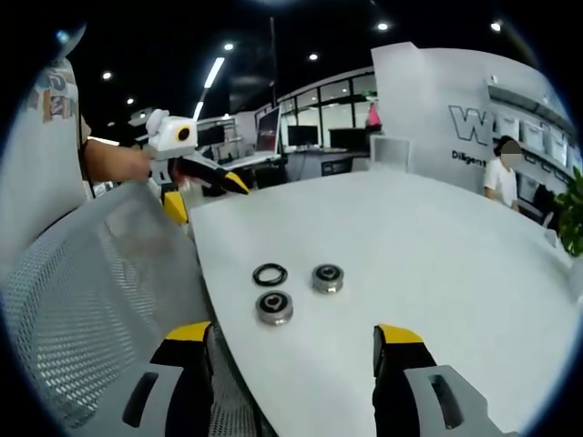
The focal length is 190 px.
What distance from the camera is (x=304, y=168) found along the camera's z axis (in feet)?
7.372

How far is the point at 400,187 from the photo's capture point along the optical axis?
2.275ft

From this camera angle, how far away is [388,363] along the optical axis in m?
0.064

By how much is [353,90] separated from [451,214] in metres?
3.257

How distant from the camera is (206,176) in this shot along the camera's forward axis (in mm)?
283

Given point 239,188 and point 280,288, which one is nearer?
point 280,288

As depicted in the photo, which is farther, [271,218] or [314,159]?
[314,159]

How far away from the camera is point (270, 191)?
0.690 meters

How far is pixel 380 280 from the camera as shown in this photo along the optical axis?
0.804ft

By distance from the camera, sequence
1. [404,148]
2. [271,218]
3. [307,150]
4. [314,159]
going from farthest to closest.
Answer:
[307,150]
[314,159]
[404,148]
[271,218]

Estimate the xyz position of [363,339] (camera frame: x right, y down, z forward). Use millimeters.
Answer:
(72, 112, 169)

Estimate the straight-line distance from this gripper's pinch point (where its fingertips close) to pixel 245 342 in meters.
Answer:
0.093

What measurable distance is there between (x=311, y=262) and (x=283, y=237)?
0.332 feet

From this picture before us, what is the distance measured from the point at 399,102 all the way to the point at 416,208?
2.093m

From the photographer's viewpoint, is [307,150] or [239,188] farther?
[307,150]

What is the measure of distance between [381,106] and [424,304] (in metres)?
2.520

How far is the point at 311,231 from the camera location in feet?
1.276

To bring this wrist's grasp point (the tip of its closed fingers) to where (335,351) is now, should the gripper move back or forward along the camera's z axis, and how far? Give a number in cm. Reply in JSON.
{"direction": "forward", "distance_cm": 3.5}

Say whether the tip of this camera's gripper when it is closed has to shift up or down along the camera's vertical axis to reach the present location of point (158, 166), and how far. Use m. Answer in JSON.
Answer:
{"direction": "up", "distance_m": 0.159}

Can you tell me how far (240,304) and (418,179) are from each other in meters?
1.028

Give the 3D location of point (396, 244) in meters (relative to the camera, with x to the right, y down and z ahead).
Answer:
(0.192, 0.024, 0.323)

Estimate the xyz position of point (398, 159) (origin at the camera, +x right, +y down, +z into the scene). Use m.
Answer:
(0.987, -0.679, 1.533)

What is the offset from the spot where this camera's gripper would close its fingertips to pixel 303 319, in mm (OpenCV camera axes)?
(7, 38, 78)

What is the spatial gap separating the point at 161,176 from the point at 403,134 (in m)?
2.470

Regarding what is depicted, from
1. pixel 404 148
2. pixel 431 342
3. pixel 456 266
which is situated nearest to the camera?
pixel 431 342

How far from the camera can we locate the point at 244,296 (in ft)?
0.788

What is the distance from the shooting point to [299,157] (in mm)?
2240
